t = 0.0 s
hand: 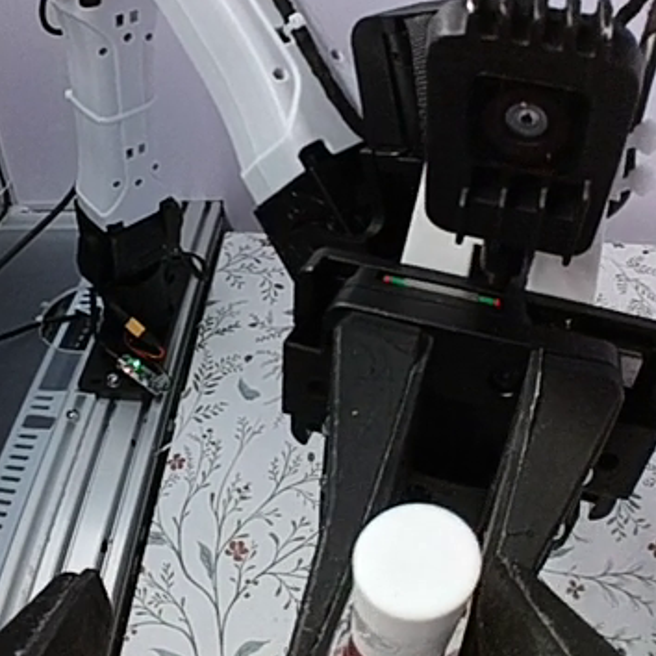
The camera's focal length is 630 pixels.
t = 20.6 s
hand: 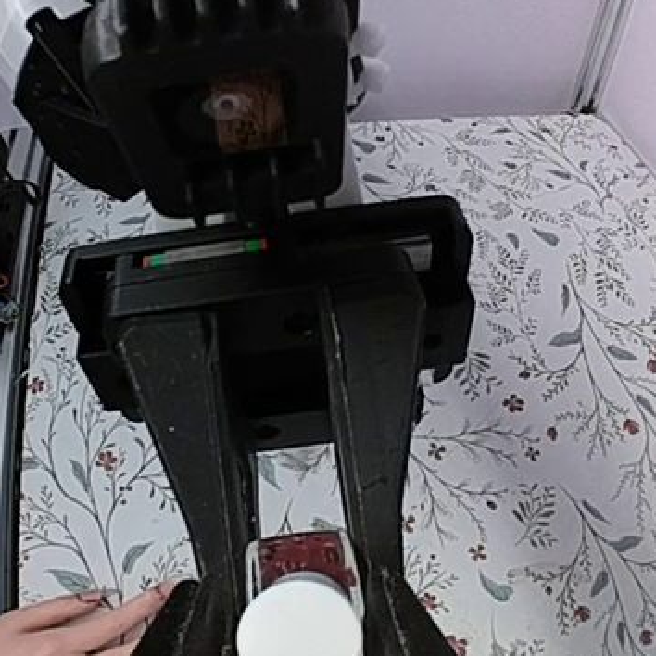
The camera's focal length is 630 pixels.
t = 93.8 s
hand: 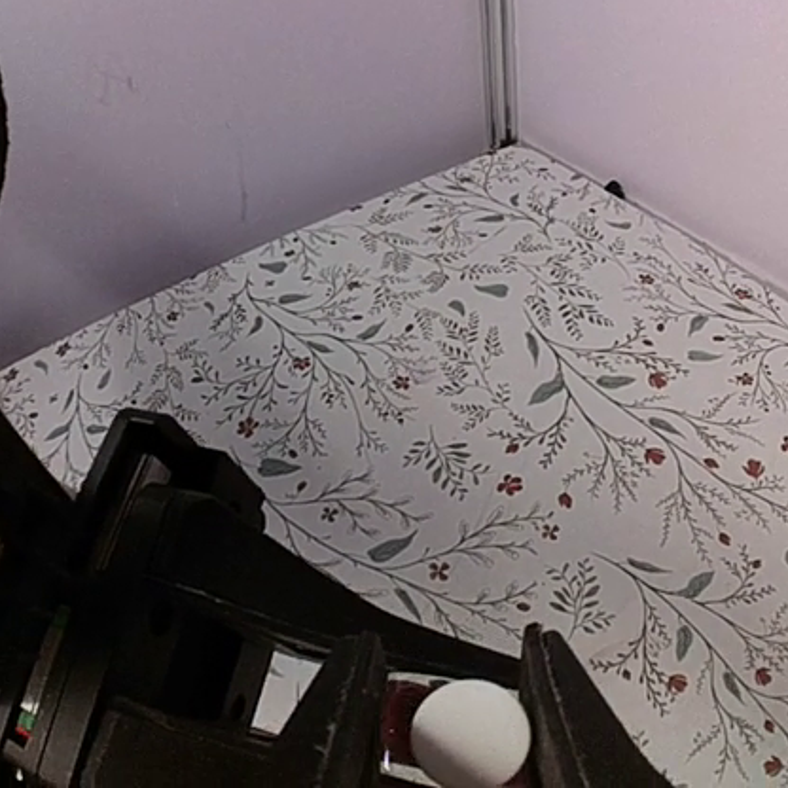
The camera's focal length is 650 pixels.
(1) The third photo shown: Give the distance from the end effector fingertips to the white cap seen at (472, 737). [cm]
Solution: 2.3 centimeters.
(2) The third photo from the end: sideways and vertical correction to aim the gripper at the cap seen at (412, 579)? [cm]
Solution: 1.4 centimeters right, then 2.5 centimeters up.
